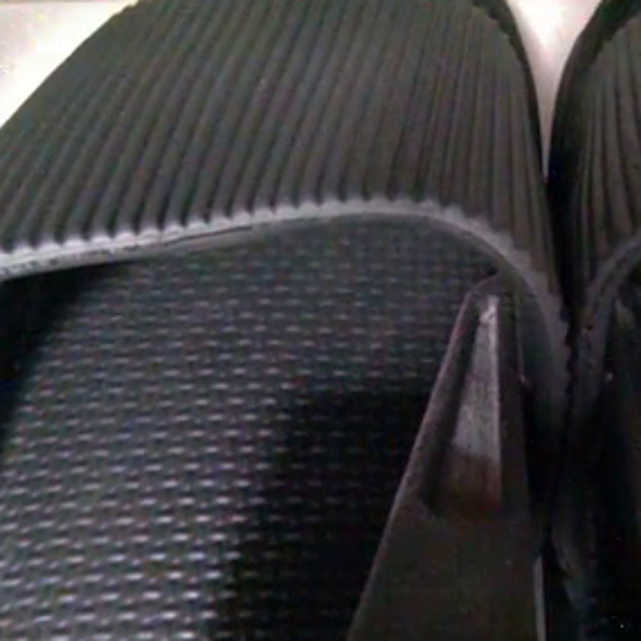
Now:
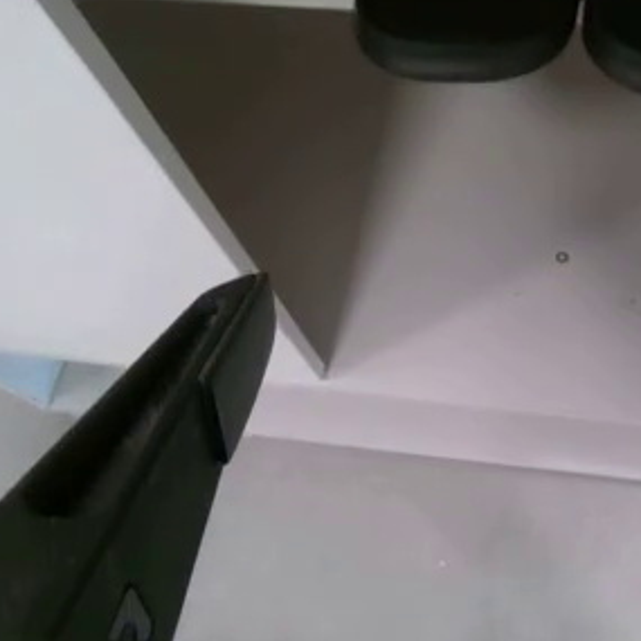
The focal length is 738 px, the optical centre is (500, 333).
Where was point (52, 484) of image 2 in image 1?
on the gripper
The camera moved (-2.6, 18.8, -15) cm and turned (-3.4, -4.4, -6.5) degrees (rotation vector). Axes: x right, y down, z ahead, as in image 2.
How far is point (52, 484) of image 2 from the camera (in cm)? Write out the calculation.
Same point in image 1: it moves with the camera, so can't triangulate
Depth ≈ 7.8 cm
